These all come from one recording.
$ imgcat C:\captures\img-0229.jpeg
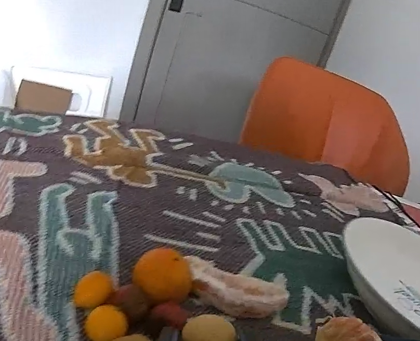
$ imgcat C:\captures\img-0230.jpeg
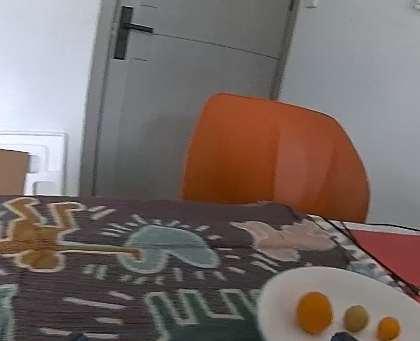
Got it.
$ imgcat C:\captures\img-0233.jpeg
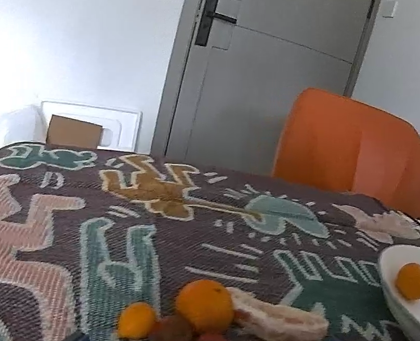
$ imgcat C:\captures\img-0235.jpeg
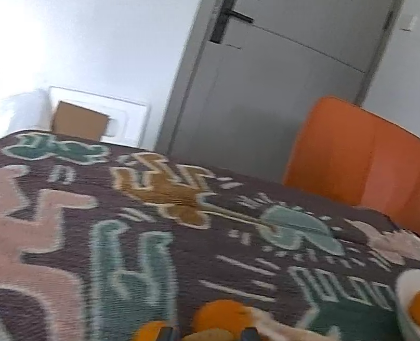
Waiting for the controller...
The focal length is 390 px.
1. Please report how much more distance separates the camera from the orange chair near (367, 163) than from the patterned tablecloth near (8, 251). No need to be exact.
63 cm
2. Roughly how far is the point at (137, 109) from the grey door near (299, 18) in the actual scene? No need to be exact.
84 cm
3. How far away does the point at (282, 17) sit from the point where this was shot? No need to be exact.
163 cm
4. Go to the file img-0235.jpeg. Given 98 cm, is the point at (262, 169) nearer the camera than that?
no
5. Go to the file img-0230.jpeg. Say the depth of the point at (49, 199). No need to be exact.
51 cm
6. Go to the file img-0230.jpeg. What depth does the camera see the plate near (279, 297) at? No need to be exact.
33 cm
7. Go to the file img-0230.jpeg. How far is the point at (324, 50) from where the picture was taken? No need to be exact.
154 cm
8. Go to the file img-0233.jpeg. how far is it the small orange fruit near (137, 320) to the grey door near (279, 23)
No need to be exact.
169 cm
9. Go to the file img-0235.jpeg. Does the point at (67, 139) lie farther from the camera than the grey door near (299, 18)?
no
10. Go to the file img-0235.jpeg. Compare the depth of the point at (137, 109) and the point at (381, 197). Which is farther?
the point at (137, 109)
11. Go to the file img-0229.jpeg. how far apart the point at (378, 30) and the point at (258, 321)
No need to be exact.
158 cm
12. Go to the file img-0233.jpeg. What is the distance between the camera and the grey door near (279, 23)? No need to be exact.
168 cm
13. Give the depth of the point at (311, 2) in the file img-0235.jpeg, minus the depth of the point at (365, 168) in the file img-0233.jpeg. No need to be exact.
71 cm
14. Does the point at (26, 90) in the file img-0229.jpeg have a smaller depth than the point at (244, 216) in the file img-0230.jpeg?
no
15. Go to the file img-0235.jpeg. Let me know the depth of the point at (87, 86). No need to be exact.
164 cm
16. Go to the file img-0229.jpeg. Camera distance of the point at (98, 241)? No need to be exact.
29 cm
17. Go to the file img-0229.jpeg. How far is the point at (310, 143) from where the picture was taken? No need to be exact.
90 cm
